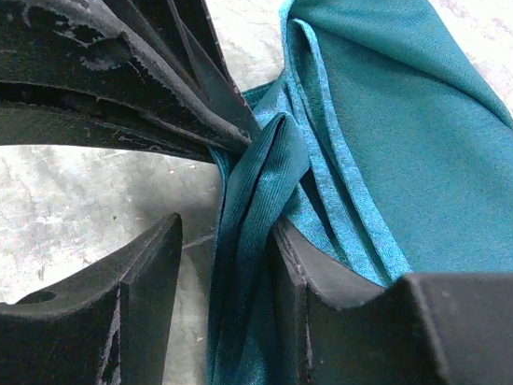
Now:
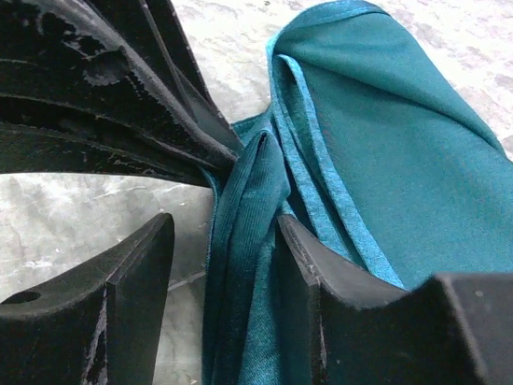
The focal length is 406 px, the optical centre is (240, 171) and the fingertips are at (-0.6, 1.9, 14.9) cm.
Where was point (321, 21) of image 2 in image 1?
out of view
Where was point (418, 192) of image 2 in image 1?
[426, 168]
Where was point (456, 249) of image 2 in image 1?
[460, 227]
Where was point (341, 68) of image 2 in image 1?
[356, 36]
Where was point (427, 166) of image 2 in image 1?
[437, 142]
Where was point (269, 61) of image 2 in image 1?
[282, 25]
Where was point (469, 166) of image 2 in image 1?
[480, 144]
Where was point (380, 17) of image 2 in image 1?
out of view
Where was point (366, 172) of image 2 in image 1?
[375, 145]
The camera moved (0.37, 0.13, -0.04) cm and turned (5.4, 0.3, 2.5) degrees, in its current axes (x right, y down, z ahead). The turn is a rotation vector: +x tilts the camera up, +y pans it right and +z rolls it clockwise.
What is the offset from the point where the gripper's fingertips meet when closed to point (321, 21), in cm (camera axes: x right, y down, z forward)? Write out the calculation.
Match in image 1: out of view, so can't triangulate
Estimated depth: about 17.9 cm
Right of the camera = (x - centre x) * depth / focal length = (321 - 240) * 17.9 / 406 = 3.6 cm
Down from the camera = (y - centre y) * depth / focal length = (21 - 171) * 17.9 / 406 = -6.6 cm
From the fingertips = (right, down, depth) - fingertips = (3.6, -6.6, 17.9) - (-0.6, 1.9, 14.9) = (4.2, -8.5, 3.0) cm
Would the fingertips close on that exact spot? no
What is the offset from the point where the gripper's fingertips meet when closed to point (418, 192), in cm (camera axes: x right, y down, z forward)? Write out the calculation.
Match in image 1: (426, 168)
Lens distortion: small
With the camera's turn undone = (426, 168) rotated by (-5.4, -0.3, -2.5) degrees = (424, 198)
Parallax in x = 424 - 418 = 6 px, too small to triangulate
Estimated depth: about 15.7 cm
Right of the camera = (x - centre x) * depth / focal length = (418 - 240) * 15.7 / 406 = 6.9 cm
Down from the camera = (y - centre y) * depth / focal length = (192 - 171) * 15.7 / 406 = 0.8 cm
From the fingertips = (right, down, depth) - fingertips = (6.9, 0.8, 15.7) - (-0.6, 1.9, 14.9) = (7.5, -1.1, 0.8) cm
Would the fingertips close on that exact spot? no
